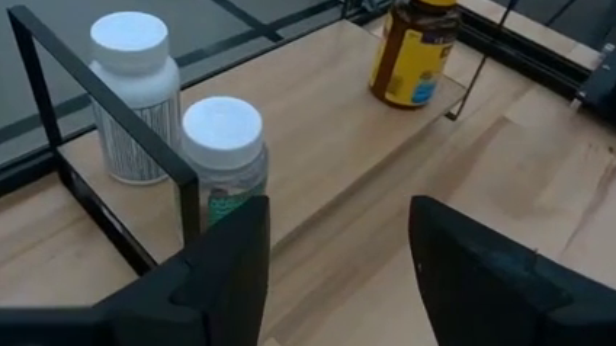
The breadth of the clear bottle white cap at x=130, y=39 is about five centimetres.
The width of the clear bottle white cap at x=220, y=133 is five centimetres.
